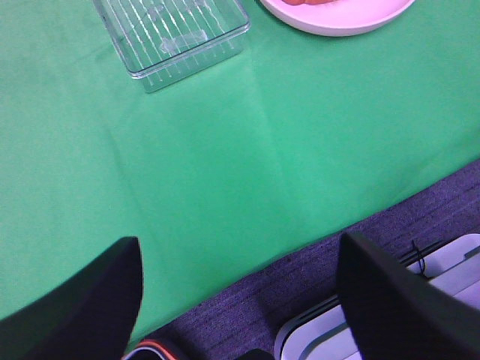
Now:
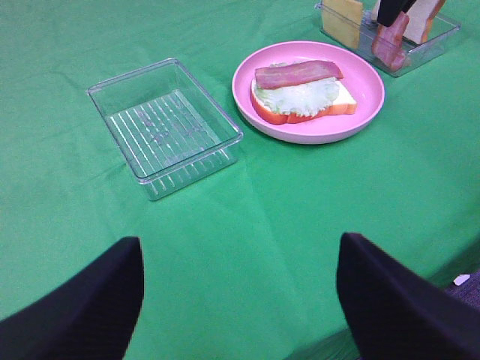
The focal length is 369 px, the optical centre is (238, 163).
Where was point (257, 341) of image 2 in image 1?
[248, 242]
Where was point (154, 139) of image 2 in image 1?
[147, 14]
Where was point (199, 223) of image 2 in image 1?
[197, 122]
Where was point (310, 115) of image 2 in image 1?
out of view
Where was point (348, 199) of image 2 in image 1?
[357, 106]
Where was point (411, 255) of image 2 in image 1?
[410, 171]
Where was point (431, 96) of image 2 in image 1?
out of view
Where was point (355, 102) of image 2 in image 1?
out of view
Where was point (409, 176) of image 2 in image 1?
[429, 83]
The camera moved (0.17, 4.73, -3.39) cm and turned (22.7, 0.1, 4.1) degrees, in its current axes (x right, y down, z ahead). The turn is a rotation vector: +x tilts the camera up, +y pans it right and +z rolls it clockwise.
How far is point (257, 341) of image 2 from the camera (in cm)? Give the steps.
Same point in image 1: (248, 242)
Lens distortion: small
With the camera's turn undone = (248, 242) rotated by (-22.7, -0.1, -4.1) degrees = (262, 418)
Parallax in y = 418 - 341 = 77 px
Pixels from centre = 418 - 163 = 255 px
Depth = (focal length × move down - pixels from centre × move ahead) / parallax = (369 × 4.73 - 255 × (-3.39)) / 77 = (1745.37 - (-864.45)) / 77 = 2609.82 / 77 = 33.9 cm
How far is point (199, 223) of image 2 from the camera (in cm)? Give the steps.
Same point in image 1: (197, 122)
Lens distortion: small
With the camera's turn undone = (197, 122) rotated by (-22.7, -0.1, -4.1) degrees = (197, 274)
Parallax in y = 274 - 223 = 51 px
Pixels from centre = 274 - 163 = 111 px
Depth = (focal length × move down - pixels from centre × move ahead) / parallax = (369 × 4.73 - 111 × (-3.39)) / 51 = (1745.37 - (-376.29)) / 51 = 2121.66 / 51 = 41.6 cm
